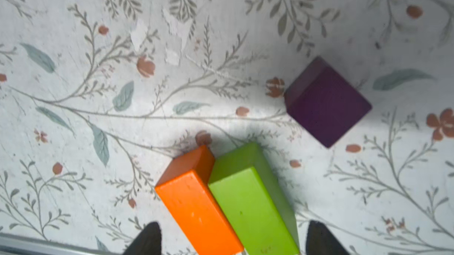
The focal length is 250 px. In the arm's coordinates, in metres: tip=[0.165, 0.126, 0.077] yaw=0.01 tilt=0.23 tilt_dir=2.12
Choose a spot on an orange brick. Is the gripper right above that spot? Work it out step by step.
Orange brick: at (197, 209)
Where the gripper would land: (249, 173)
Error right in the picture ≈ -0.030 m
Error up in the picture ≈ -0.024 m
Picture right, in the arm's axes = (cos(yaw), sin(yaw)) = (cos(0.01), sin(0.01)) = (1.000, 0.010)
Picture up, in the arm's axes = (-sin(yaw), cos(yaw)) = (-0.010, 1.000)
Move = error right × picture right + error up × picture up = -0.030 × (1.000, 0.010) + (-0.024) × (-0.010, 1.000) = (-0.030, -0.024) m
New position = tip + move = (0.165, 0.126) + (-0.030, -0.024) = (0.135, 0.102) m
Distance to move = √((-0.030)² + (-0.024)²) = 0.038 m
Lined up (within 0.02 m)? 0.038 ≥ 0.02, so no
